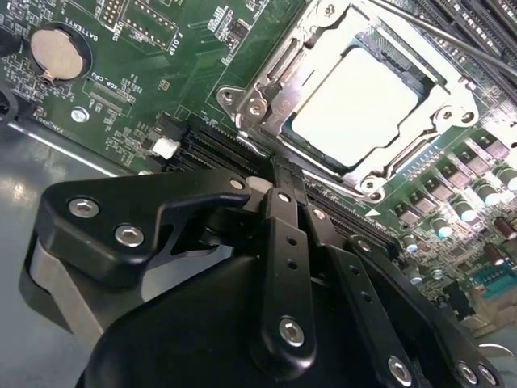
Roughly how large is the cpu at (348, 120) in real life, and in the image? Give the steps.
Actual span ≈ 4.4 cm
Endpoints: (322, 152), (391, 70)
Span in the image = √((391 - 322)² + (152 - 70)²) = 107 px
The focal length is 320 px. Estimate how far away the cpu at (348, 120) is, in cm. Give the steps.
Distance = focal length × actual span / span in the image = 320 × 4.4 / 107 = 13.2 cm
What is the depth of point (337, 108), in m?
0.138
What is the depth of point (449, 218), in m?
0.182
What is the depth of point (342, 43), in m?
0.123
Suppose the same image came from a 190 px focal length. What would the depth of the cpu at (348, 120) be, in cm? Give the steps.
Distance = focal length × actual span / span in the image = 190 × 4.4 / 107 = 7.8 cm
